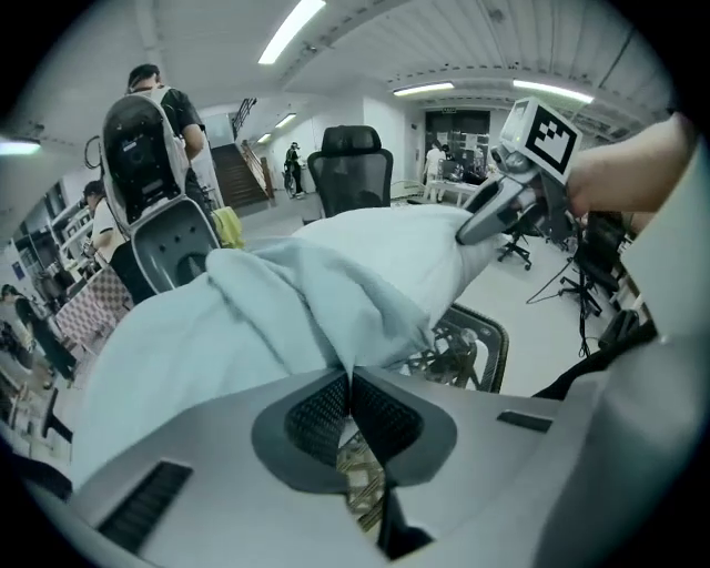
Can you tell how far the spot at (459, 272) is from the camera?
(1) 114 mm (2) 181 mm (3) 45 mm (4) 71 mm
2

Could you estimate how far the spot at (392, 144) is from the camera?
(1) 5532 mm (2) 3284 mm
2

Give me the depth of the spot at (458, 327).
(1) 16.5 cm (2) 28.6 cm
2

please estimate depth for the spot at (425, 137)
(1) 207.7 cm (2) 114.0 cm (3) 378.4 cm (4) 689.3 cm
3

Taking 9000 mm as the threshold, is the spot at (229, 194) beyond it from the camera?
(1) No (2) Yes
1

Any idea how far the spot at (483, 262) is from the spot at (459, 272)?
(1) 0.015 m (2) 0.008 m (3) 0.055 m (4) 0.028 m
3

